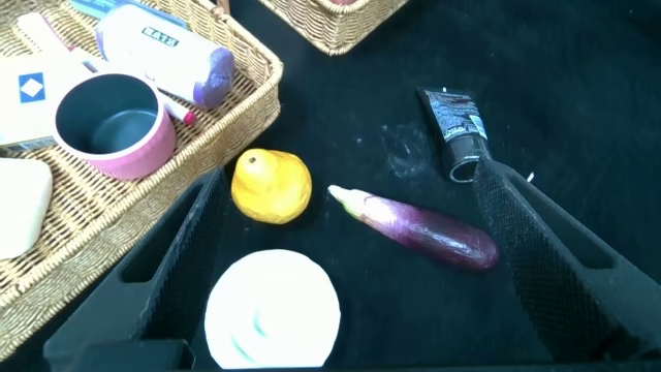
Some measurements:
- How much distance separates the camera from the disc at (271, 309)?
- The disc at (271, 309) sits about 278 millimeters away.
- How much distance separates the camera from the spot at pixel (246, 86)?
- The spot at pixel (246, 86) sits about 369 millimeters away.
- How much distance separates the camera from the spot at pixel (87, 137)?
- The spot at pixel (87, 137) sits about 310 millimeters away.
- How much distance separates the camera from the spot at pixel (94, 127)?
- The spot at pixel (94, 127) sits about 319 millimeters away.
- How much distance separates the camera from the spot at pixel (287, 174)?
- The spot at pixel (287, 174) sits about 283 millimeters away.
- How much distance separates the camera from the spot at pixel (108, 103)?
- The spot at pixel (108, 103) sits about 317 millimeters away.
